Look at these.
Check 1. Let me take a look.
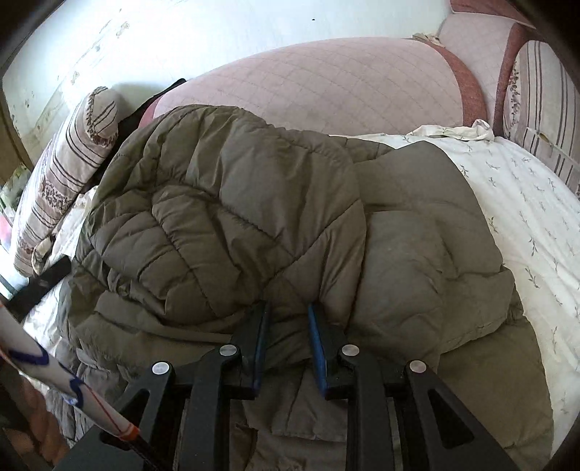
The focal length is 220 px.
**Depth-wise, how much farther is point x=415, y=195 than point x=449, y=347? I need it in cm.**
5.4 cm.

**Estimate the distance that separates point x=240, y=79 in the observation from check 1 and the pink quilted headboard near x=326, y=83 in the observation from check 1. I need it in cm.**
15.4 cm.

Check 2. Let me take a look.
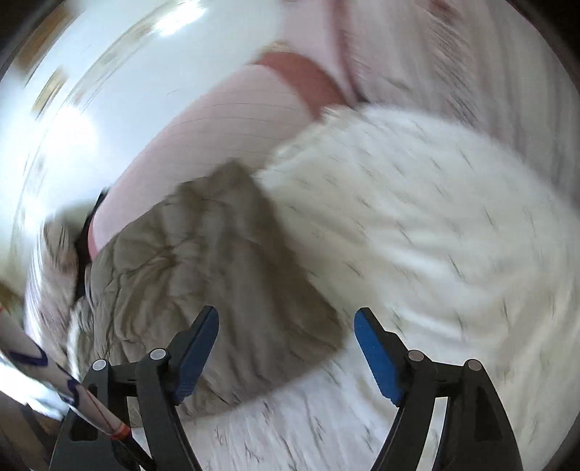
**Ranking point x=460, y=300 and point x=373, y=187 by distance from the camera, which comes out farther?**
Point x=373, y=187.

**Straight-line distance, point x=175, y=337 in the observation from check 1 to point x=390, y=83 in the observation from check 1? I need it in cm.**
45.3 cm.

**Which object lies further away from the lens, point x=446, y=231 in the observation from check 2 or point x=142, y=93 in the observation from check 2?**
Point x=142, y=93 in the observation from check 2.

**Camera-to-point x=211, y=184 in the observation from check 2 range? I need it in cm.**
27.9 cm.

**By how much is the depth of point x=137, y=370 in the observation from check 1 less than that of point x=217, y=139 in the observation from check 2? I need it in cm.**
31.4 cm.

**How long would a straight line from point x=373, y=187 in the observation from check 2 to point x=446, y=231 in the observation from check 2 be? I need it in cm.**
11.1 cm.

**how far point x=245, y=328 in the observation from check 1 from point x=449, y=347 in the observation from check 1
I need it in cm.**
11.2 cm.

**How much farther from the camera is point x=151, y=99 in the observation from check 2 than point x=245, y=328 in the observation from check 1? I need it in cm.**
39.3 cm.

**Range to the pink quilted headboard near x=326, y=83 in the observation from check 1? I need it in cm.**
29.7 cm.

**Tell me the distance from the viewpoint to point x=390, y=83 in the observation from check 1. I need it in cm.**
28.0 cm.

